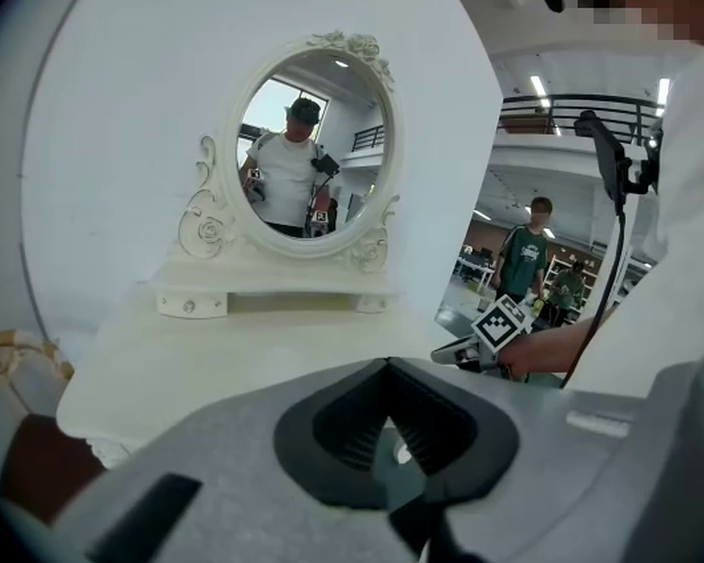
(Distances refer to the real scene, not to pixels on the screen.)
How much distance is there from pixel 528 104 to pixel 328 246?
4170mm

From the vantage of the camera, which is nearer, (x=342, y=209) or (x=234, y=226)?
(x=234, y=226)

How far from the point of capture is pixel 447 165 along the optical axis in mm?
749

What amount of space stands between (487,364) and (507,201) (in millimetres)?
5443

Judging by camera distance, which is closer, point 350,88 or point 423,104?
point 350,88

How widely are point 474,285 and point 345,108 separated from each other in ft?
18.416

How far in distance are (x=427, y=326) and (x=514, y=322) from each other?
1.479 feet

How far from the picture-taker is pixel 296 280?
57.7 centimetres

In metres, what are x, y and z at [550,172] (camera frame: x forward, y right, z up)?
(1.867, 2.896, 1.594)

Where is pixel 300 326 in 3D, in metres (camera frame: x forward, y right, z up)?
(0.535, -0.139, -0.121)

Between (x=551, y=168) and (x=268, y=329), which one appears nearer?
(x=268, y=329)

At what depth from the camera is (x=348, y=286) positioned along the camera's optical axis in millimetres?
631

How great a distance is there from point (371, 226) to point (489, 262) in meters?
5.325

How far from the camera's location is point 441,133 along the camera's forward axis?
25.87 inches

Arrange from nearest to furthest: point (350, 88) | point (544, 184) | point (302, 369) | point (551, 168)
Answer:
point (302, 369)
point (350, 88)
point (551, 168)
point (544, 184)

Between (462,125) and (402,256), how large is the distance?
693 mm

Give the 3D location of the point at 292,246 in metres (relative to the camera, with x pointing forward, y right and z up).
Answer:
(0.586, -0.179, 0.101)

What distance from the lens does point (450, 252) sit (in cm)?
102.2

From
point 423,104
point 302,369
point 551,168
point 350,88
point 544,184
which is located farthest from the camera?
point 544,184

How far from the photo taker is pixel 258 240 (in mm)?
536

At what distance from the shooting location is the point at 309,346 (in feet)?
1.550

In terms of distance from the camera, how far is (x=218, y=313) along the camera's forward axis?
462 millimetres

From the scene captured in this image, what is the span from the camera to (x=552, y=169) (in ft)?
5.553
